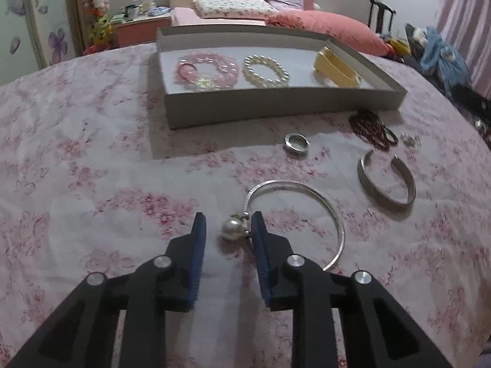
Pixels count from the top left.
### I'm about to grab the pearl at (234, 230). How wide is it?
0.014 m

